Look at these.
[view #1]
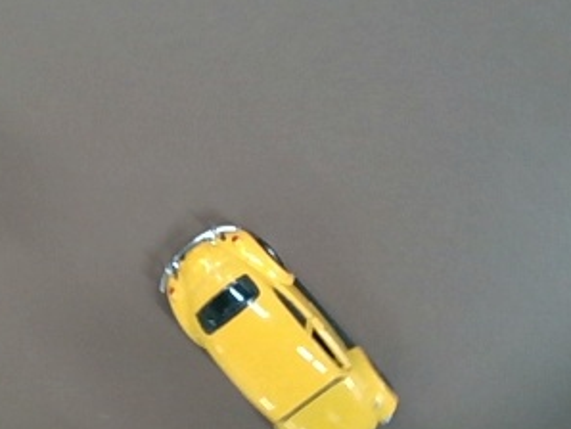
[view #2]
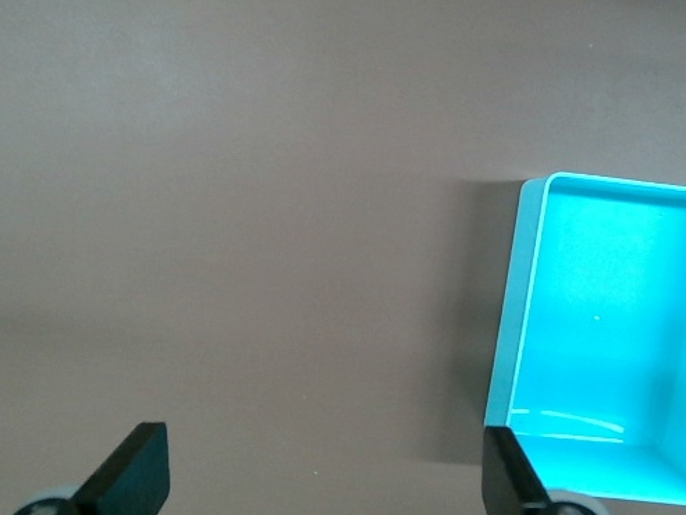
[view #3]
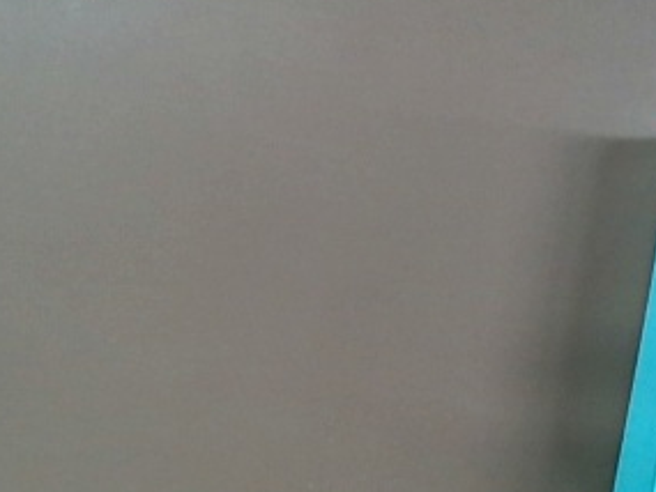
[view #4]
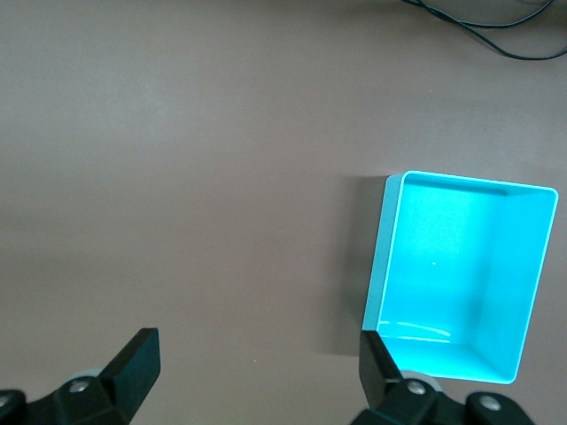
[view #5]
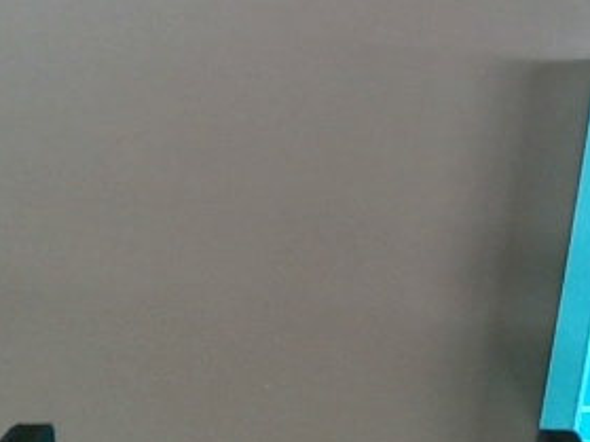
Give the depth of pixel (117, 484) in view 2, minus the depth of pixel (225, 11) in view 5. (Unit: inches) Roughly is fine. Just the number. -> -18
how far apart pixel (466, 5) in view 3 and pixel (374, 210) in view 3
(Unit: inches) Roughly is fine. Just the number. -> 6
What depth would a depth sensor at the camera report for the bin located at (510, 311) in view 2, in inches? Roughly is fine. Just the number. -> 23
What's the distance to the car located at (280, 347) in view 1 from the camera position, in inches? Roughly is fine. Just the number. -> 10
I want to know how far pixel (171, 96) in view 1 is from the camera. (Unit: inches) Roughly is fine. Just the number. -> 11
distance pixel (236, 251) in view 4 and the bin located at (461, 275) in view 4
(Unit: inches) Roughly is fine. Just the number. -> 16
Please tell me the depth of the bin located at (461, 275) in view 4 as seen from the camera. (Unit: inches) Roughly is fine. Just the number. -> 25
